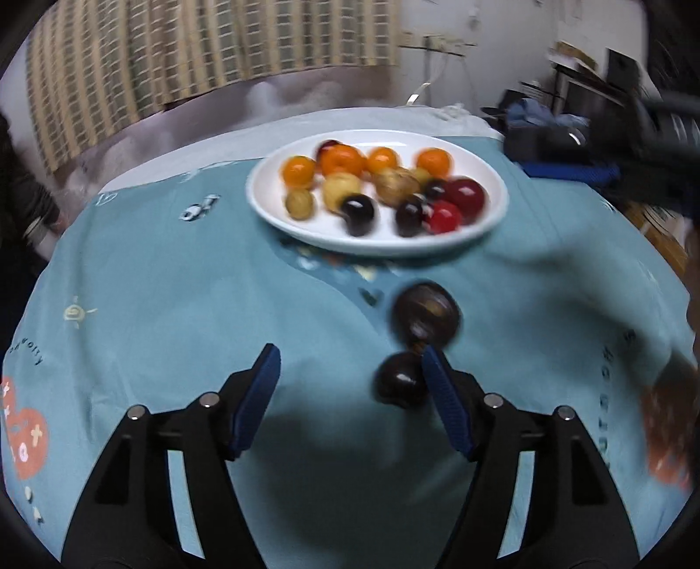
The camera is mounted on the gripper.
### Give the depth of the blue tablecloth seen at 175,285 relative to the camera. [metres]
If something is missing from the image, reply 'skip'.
roughly 0.188 m

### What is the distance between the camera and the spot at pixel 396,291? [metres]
roughly 0.179 m

